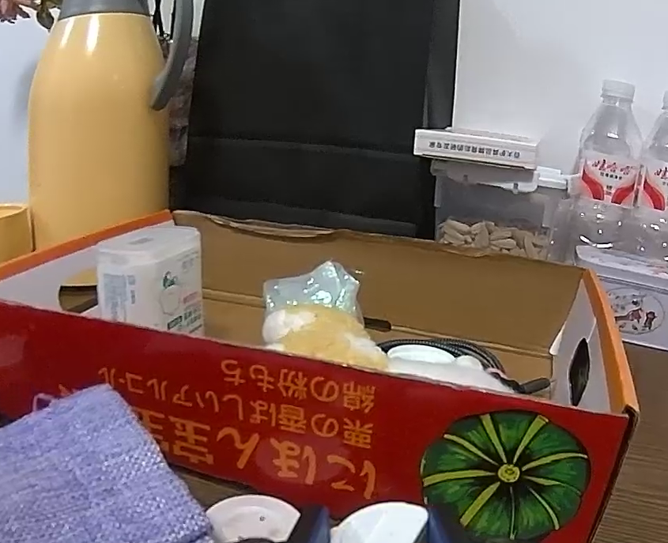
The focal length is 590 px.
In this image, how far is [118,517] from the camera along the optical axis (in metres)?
0.157

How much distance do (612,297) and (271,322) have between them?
307 mm

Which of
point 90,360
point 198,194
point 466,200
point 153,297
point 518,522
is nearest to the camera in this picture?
point 518,522

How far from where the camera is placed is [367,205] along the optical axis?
540 millimetres

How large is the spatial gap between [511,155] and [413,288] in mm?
134

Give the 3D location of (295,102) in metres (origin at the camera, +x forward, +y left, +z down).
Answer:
(0.556, 0.039, -0.165)

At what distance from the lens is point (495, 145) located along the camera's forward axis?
44.6cm

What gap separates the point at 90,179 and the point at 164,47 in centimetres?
14.9

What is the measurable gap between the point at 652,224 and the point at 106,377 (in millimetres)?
488

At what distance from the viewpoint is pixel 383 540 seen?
128mm

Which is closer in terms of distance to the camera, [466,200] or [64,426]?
[64,426]

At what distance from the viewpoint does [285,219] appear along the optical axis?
22.74 inches

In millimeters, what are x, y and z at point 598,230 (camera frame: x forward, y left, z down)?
(523, -250, -47)

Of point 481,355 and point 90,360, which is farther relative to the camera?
point 481,355

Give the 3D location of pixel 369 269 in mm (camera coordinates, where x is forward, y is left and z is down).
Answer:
(429, -26, -1)

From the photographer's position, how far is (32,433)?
187mm

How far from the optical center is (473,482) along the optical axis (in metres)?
0.193

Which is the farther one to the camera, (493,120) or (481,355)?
(493,120)

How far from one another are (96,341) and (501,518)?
0.583 ft

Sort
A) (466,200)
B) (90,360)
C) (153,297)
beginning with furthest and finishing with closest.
1. (466,200)
2. (153,297)
3. (90,360)

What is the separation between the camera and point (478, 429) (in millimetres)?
188

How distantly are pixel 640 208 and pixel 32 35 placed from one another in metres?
0.894

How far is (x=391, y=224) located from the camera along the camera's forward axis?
1.746ft
